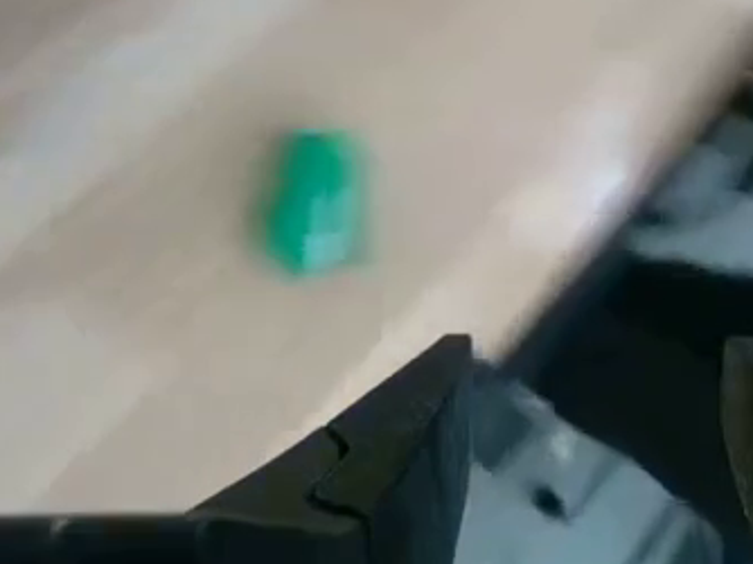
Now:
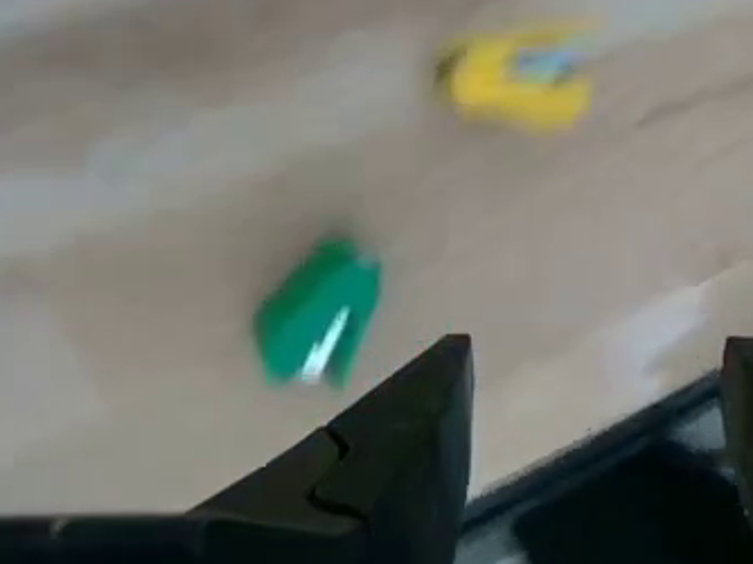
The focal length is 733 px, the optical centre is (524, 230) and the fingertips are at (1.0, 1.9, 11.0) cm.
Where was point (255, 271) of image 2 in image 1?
[237, 186]
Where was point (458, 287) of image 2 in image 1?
[432, 129]
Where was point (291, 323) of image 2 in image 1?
[290, 218]
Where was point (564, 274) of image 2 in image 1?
[512, 86]
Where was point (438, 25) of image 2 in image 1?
out of view
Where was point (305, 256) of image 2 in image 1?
[281, 147]
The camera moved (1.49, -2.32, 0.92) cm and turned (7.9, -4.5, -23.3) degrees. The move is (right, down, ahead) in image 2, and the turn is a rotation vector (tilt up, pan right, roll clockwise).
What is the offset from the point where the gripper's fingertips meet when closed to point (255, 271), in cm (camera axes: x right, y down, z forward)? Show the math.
Match in image 1: (237, 186)
Lens distortion: small
Without the rotation = (237, 186) rotated by (-7.9, 4.5, 23.3) degrees = (321, 189)
Disparity in y = 189 - 271 = -82 px
Pixels from centre = 189 - 230 = -41 px
Depth = (focal length · move down - pixels from centre · move ahead) / disparity = (733 · (-2.32) - (-41) · 0.92) / (-82) = (-1700.56 - (-37.72)) / (-82) = -1662.84 / (-82) = 20.3 cm
Right of the camera = (x - centre x) · depth / focal length = (255 - 524) · 20.3 / 733 = -7.4 cm
Down from the camera = (y - centre y) · depth / focal length = (271 - 230) · 20.3 / 733 = 1.1 cm
From the fingertips = (right, down, depth) - fingertips = (-7.4, 1.1, 20.3) - (1.0, 1.9, 11.0) = (-8.4, -0.8, 9.3) cm
Between the fingers? no
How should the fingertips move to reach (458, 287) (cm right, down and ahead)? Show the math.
Match in image 1: (432, 129)
Lens distortion: small
Without the rotation = (432, 129) rotated by (-7.9, 4.5, 23.3) degrees = (516, 212)
Disparity in y = 212 - 287 = -75 px
Pixels from centre = 212 - 230 = -18 px
Depth = (focal length · move down - pixels from centre · move ahead) / disparity = (733 · (-2.32) - (-18) · 0.92) / (-75) = (-1700.56 - (-16.56)) / (-75) = -1684 / (-75) = 22.5 cm
Right of the camera = (x - centre x) · depth / focal length = (458 - 524) · 22.5 / 733 = -2.0 cm
Down from the camera = (y - centre y) · depth / focal length = (287 - 230) · 22.5 / 733 = 1.7 cm
From the fingertips = (right, down, depth) - fingertips = (-2.0, 1.7, 22.5) - (1.0, 1.9, 11.0) = (-3.0, -0.2, 11.5) cm
Between the fingers? no
